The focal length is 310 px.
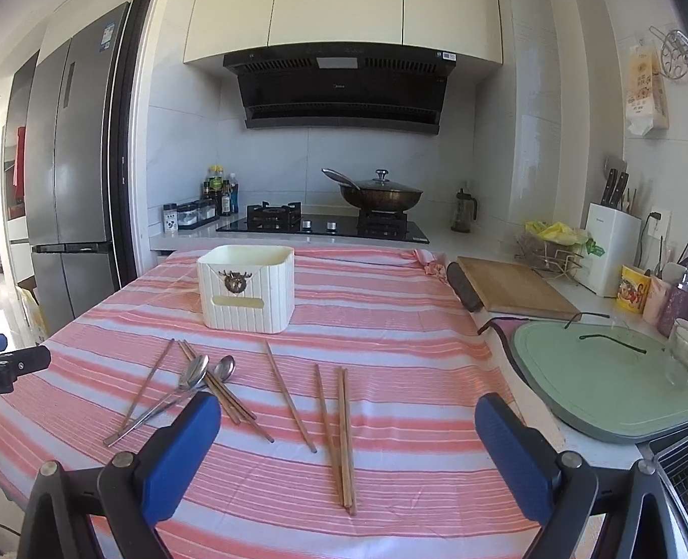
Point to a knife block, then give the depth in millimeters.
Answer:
[610, 248], 597 millimeters

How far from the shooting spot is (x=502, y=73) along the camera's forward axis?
85.7cm

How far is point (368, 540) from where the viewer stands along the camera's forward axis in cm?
19.1

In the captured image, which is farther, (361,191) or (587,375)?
(361,191)

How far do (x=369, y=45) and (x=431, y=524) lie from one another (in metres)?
1.27

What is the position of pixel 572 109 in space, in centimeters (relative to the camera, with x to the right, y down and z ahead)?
(75.0, -58.3, 70.0)

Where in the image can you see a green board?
[609,382]

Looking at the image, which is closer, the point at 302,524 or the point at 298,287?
the point at 302,524

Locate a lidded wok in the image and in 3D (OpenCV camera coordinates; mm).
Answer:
(381, 195), at (129, -290, 1034)

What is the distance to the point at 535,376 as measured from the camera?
30.6 centimetres

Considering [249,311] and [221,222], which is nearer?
[249,311]

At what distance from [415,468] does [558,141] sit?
1095 mm

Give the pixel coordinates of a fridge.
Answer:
(69,195)

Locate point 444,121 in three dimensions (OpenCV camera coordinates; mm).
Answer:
(465, -754, 1268)

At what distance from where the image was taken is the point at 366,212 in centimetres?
113.4

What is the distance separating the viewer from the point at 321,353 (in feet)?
1.55

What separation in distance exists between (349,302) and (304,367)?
0.24 meters

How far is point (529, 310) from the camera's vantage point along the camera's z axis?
19.03 inches

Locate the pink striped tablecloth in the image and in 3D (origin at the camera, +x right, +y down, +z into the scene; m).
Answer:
(402,316), at (0.114, 0.072, 0.594)

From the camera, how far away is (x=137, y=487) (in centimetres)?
5.2

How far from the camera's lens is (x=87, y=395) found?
1.006 ft

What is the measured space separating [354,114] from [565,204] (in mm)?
924

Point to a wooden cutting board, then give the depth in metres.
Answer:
[511,288], 0.580 metres
